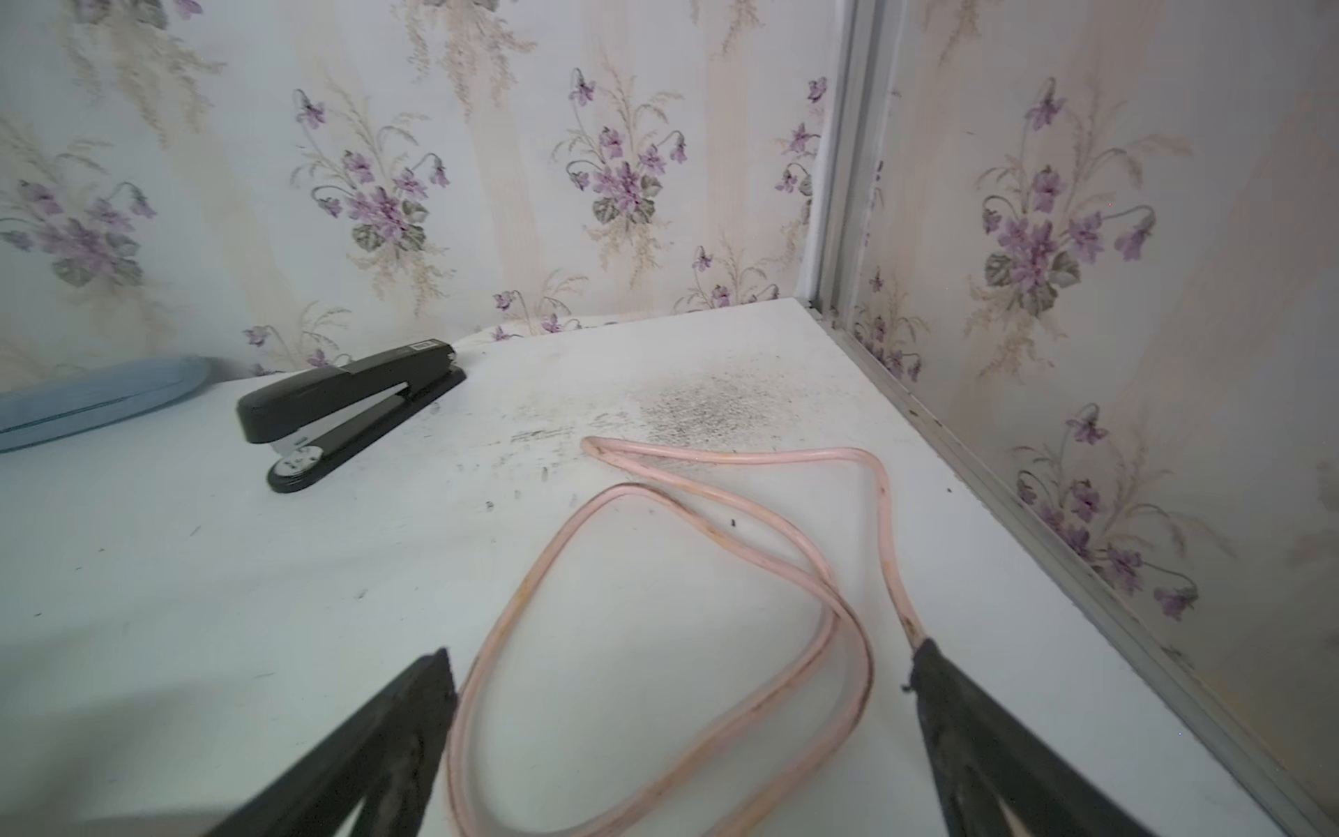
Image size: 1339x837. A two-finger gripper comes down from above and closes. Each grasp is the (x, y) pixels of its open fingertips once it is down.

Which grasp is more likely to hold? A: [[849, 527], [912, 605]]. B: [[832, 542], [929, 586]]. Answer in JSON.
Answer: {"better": "B", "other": "slips"}

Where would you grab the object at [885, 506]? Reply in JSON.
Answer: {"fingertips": [[805, 442], [916, 521]]}

